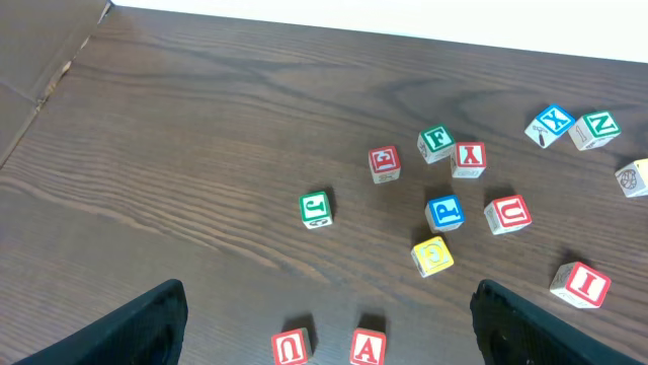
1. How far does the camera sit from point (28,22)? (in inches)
19.0 inches
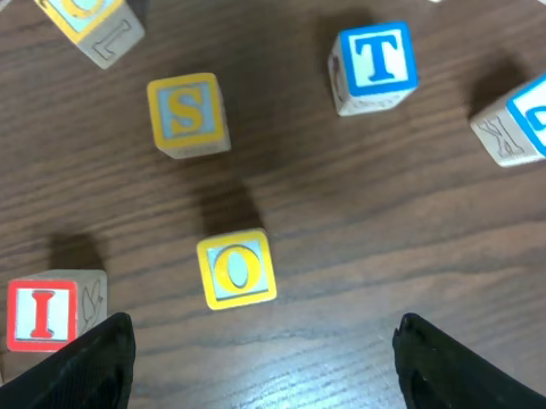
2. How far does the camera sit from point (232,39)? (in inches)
7.4 inches
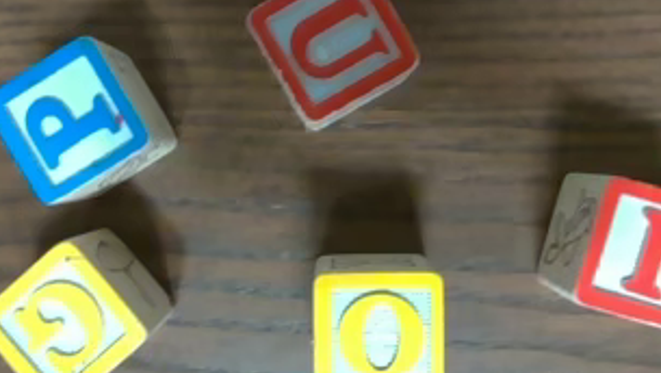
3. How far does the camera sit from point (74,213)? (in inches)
7.5 inches
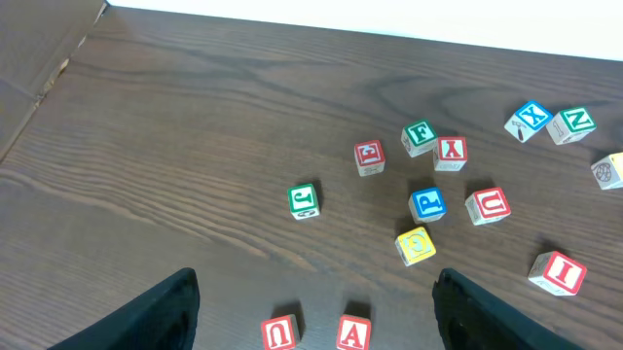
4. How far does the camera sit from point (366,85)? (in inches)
17.3 inches
